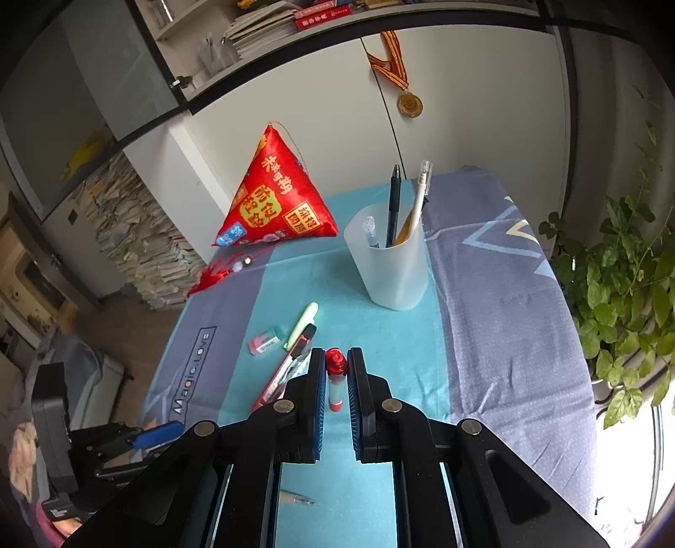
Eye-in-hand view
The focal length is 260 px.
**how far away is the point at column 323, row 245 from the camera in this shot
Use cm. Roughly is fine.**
40 centimetres.

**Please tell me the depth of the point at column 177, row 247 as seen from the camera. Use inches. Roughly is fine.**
40 inches.

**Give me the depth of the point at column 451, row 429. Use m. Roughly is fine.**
0.07 metres.

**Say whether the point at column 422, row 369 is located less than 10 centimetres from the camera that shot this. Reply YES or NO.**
NO.

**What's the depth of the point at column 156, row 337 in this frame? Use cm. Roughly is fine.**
135 centimetres.

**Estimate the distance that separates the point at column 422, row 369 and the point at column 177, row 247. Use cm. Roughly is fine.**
116 centimetres.

